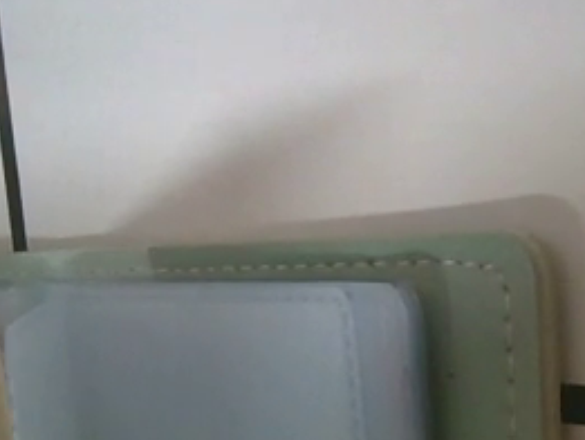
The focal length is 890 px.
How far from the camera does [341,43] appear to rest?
9.8 cm

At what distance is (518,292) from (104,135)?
2.68 inches

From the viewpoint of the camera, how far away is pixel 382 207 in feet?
0.313

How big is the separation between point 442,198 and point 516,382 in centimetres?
2.1

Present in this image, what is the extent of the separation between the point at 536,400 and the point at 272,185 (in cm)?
4.2

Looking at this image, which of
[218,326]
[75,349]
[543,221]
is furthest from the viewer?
[75,349]

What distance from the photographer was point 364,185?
0.318ft

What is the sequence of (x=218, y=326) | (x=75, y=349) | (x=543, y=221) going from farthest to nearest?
(x=75, y=349), (x=218, y=326), (x=543, y=221)

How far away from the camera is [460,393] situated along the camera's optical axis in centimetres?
8.5

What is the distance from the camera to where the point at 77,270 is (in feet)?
0.430

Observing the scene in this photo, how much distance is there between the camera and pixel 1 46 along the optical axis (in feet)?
0.470

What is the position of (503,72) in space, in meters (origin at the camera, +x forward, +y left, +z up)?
(0.084, -0.020, 0.014)

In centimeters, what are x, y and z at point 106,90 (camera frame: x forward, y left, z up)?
(12.7, 2.4, 1.6)

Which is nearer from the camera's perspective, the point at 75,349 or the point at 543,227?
the point at 543,227

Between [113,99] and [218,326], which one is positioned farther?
[113,99]

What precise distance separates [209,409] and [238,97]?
0.120 feet

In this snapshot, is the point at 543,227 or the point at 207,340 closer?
the point at 543,227

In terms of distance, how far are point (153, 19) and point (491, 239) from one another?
2.23 inches

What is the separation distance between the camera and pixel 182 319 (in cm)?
10.8

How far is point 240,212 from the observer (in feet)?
0.363

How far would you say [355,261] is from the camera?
9.6cm

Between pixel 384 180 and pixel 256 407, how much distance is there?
2.9 centimetres

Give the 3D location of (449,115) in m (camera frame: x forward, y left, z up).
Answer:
(0.089, -0.016, 0.010)
